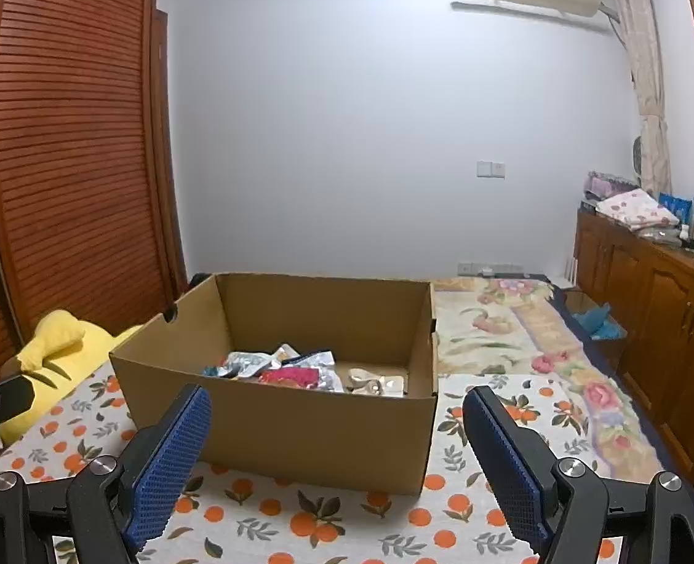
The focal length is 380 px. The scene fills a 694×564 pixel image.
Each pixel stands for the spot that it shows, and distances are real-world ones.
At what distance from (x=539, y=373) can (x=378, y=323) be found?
64.8 cm

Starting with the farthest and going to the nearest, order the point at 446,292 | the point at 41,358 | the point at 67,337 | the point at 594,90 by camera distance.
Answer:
the point at 594,90
the point at 446,292
the point at 67,337
the point at 41,358

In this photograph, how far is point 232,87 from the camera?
2007mm

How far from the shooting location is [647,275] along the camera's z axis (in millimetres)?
1282

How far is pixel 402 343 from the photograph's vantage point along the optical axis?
19.89 inches

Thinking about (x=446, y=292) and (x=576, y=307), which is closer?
(x=446, y=292)

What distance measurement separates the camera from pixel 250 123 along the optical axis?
2081mm

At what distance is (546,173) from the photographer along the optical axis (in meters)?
1.962

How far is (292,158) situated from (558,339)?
172.3cm

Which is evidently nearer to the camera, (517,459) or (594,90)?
(517,459)

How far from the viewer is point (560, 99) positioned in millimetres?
1784

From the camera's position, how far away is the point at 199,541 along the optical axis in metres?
0.252

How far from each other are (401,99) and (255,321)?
1.823 m

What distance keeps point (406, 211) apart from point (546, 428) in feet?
6.224

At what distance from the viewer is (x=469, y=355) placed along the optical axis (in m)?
1.029

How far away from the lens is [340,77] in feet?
6.327

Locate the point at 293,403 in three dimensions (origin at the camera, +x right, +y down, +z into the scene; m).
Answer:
(-0.041, 0.094, 0.281)

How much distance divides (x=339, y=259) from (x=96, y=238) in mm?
1539

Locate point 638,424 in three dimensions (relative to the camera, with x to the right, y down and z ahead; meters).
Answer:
(0.715, 0.342, 0.670)

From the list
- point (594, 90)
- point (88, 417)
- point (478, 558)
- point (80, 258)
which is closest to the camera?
point (478, 558)

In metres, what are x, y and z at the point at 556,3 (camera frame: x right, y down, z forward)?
(1.210, -1.587, 1.475)

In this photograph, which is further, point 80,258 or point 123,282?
point 123,282

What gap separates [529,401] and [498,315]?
890 mm
